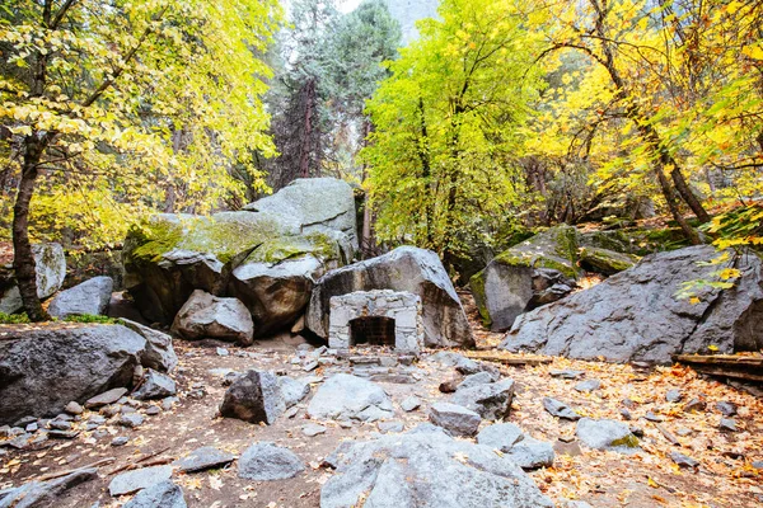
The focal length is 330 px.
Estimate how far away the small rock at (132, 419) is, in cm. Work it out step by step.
Endpoints: (117, 421), (143, 419)
Real span ≈ 28.6 cm
Span in pixels = √((143 - 117)² + (421 - 419)²) = 26 px
Depth = focal length × real span / span in pixels = 330 × 28.6 / 26 = 363.0 cm
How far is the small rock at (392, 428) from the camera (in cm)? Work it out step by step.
Endpoints: (377, 427), (404, 425)
Real span ≈ 29.6 cm
Span in pixels = √((404 - 377)² + (427 - 425)²) = 27 px
Depth = focal length × real span / span in pixels = 330 × 29.6 / 27 = 361.8 cm
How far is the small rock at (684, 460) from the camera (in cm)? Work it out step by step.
Endpoints: (669, 454), (696, 466)
Real span ≈ 26.2 cm
Span in pixels = √((696 - 669)² + (466 - 454)²) = 30 px
Depth = focal length × real span / span in pixels = 330 × 26.2 / 30 = 288.2 cm
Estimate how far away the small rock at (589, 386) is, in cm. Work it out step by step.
Endpoints: (574, 387), (600, 384)
Real span ≈ 37.3 cm
Span in pixels = √((600 - 574)² + (387 - 384)²) = 26 px
Depth = focal length × real span / span in pixels = 330 × 37.3 / 26 = 473.4 cm
